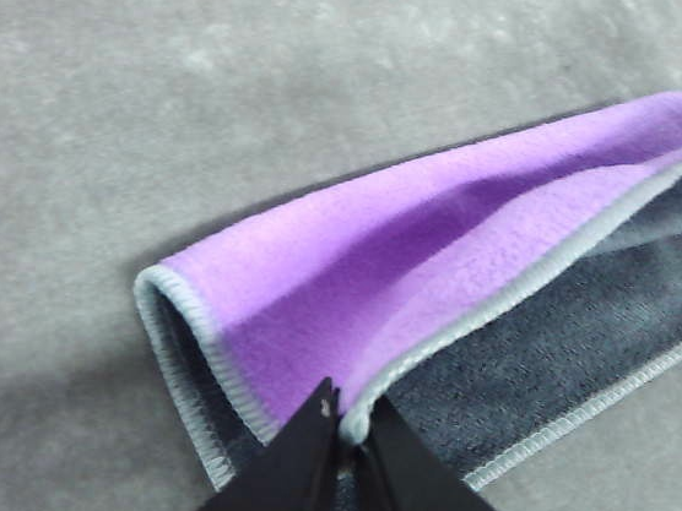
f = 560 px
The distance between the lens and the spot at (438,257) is eighteen centimetres.
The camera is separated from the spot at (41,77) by eighteen centimetres.
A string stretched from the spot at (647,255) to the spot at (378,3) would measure sixteen centimetres.
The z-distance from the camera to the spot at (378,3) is twenty-four centimetres.
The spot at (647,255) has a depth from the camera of twenty-five centimetres.
